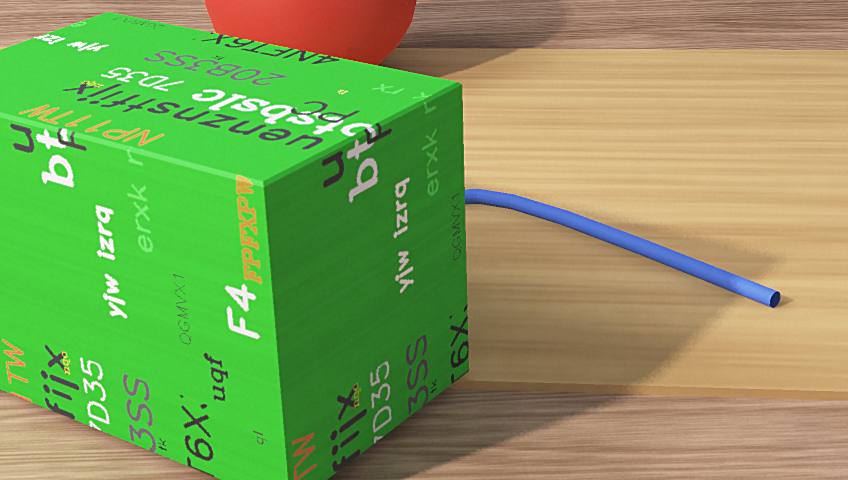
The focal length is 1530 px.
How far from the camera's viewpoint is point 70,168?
0.337 m

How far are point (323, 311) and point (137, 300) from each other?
0.043 metres

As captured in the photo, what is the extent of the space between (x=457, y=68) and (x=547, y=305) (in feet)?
0.670

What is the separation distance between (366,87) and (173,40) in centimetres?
6.5

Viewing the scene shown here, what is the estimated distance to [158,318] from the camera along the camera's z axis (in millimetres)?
338

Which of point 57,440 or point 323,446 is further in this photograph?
point 57,440

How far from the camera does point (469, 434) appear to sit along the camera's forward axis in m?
0.366

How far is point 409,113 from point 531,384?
0.272 ft

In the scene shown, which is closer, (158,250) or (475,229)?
(158,250)

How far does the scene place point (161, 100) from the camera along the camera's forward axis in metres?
0.349

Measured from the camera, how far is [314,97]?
0.348 meters

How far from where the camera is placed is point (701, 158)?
1.679 feet

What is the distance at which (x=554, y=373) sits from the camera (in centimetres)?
38.6

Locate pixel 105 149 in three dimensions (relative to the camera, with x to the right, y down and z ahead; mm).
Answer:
(-68, -19, 328)

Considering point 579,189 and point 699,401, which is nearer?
point 699,401

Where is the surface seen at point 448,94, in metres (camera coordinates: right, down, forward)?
(0.006, -0.033, 0.351)

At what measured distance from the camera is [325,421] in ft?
1.114

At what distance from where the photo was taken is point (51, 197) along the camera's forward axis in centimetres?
34.5

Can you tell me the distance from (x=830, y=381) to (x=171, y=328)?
162mm

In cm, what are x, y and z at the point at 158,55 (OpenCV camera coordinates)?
(-6.6, -4.6, 37.9)

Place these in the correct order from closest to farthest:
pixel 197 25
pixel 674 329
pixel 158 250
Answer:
pixel 158 250 < pixel 674 329 < pixel 197 25

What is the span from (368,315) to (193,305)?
4.0 centimetres

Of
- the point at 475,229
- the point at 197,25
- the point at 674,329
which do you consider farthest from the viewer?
the point at 197,25
